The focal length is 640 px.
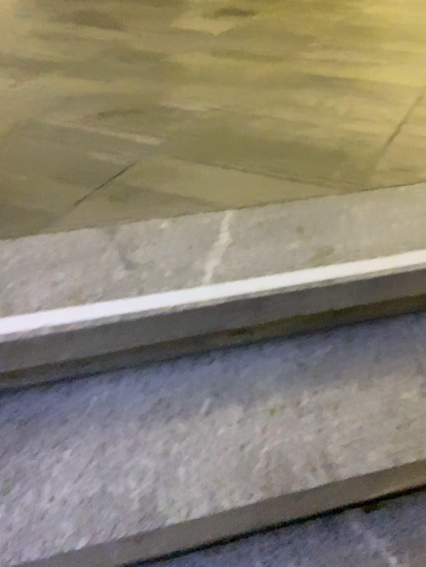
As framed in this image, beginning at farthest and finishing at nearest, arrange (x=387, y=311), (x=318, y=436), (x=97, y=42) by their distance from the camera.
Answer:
(x=97, y=42) > (x=387, y=311) > (x=318, y=436)

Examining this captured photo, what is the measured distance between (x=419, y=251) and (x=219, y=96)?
1148mm

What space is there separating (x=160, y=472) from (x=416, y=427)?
0.46 metres

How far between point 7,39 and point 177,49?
0.81 meters

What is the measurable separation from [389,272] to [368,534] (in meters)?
0.50

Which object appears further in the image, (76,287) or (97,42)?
(97,42)

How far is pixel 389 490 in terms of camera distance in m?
1.13

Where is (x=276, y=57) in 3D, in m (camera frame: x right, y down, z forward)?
(0.27, -0.97, 2.69)

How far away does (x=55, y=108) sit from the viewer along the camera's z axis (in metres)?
2.12

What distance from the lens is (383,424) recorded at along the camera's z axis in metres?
1.15

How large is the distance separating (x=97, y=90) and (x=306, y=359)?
4.69 feet

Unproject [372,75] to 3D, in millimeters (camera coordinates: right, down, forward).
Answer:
(629, -823, 2472)

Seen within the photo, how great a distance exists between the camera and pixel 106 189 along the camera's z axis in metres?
1.61

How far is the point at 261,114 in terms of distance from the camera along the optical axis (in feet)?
6.81

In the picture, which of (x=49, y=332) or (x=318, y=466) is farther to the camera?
(x=49, y=332)

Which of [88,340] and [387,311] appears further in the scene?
[387,311]

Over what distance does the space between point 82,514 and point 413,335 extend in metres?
0.76

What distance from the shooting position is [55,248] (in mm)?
1369

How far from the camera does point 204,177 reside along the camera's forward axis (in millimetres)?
1674

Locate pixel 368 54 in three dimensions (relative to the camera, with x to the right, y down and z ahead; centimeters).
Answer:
(69, -101, 275)

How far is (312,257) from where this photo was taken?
4.37 ft

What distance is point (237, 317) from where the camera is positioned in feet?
4.07

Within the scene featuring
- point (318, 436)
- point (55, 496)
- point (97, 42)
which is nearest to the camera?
point (55, 496)
